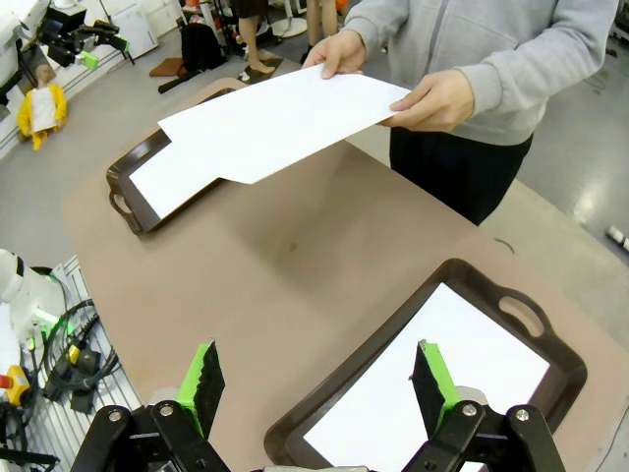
pixel (226, 277) distance from lens (feet)	1.9
3D distance between pixel (226, 277) and pixel (314, 191) (feet)	0.7
camera range to pixel (185, 58) (feet)	8.7
pixel (130, 129) camera depth (feet)	8.2
which nearer pixel (422, 427) vs pixel (61, 146)	pixel (422, 427)
